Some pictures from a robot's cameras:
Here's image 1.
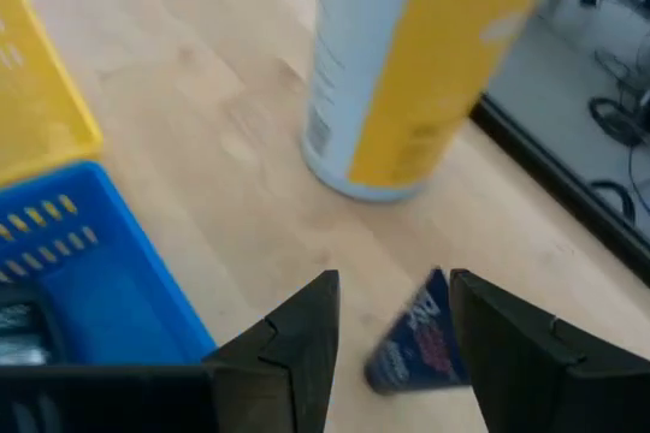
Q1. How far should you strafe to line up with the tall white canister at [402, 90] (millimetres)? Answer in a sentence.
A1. The side-to-side move that centers the gripper on the tall white canister at [402, 90] is 13 millimeters to the right.

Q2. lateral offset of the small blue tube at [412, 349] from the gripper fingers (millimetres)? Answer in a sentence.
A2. Centering the tool tip on the small blue tube at [412, 349] calls for a sideways translation of 14 millimeters to the right.

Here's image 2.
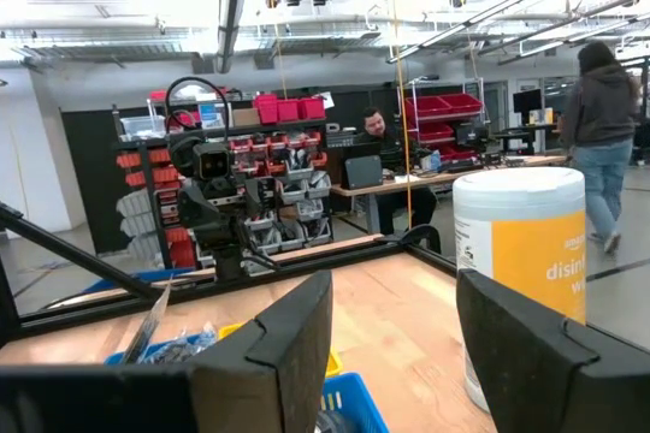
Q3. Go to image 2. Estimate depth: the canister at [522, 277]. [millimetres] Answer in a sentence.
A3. The canister at [522, 277] is at a depth of 304 millimeters.

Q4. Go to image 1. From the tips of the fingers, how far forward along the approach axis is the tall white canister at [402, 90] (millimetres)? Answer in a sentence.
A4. The tall white canister at [402, 90] lies ahead of the gripper tips, along the gripper axis, by 112 millimeters.

